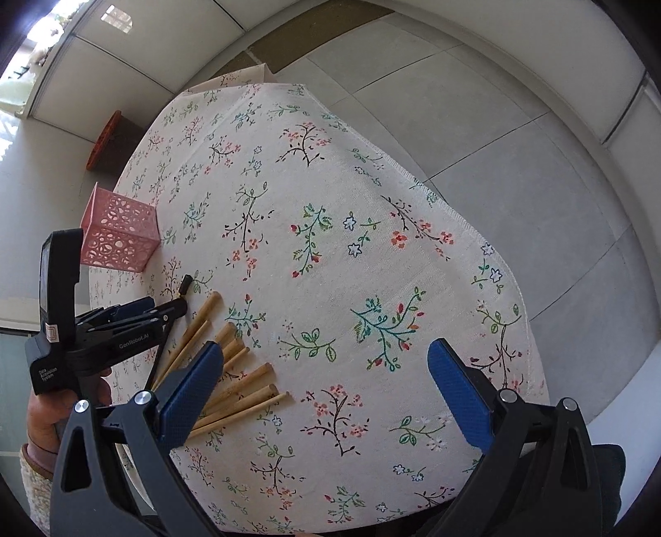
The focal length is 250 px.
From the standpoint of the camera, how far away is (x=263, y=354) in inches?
7.28

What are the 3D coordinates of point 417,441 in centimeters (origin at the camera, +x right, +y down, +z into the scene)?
(5.9, 10.9, 13.1)

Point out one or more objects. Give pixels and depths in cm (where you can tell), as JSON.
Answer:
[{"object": "red waste bin", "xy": [110, 141]}, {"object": "basket", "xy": [120, 236], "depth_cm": 21.5}, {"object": "bamboo chopsticks", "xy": [248, 380], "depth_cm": 18.6}, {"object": "grey tile floor", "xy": [517, 145], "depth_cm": 33.9}]

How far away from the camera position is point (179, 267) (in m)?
0.242

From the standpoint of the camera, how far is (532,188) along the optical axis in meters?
0.326

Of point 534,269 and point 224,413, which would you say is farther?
point 534,269

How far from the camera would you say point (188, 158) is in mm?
273

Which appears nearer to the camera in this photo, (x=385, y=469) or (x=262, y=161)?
(x=385, y=469)

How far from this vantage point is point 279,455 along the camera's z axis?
169 mm

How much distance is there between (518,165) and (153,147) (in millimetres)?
647

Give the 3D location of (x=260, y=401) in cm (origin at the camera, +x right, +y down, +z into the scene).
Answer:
(-5.2, 10.1, 17.9)

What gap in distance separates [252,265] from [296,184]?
7.3 centimetres

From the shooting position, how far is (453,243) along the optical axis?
16.0cm

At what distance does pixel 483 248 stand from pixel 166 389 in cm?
18.9

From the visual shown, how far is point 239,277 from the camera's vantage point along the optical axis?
20.4 centimetres

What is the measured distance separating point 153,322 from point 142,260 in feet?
0.518

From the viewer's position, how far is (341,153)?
185 mm

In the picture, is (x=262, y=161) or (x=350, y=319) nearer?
(x=350, y=319)
